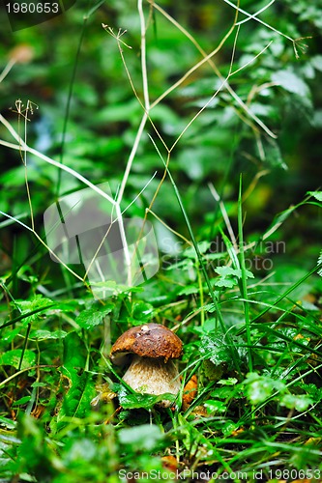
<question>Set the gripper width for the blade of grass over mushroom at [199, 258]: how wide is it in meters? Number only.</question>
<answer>0.004</answer>
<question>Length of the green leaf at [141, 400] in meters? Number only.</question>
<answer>0.058</answer>
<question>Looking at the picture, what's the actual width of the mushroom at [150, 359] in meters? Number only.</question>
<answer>0.072</answer>
